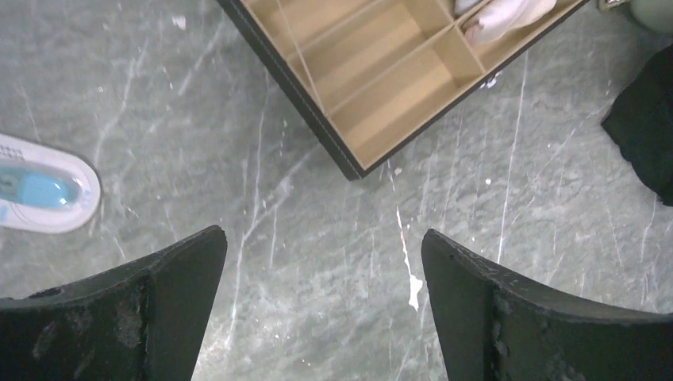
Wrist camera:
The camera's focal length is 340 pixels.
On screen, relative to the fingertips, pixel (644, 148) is higher.
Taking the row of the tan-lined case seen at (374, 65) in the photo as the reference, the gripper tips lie below it.
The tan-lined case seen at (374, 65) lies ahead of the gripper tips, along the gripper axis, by 0.251 m.
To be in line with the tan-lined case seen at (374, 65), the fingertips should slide 0.045 m to the right.
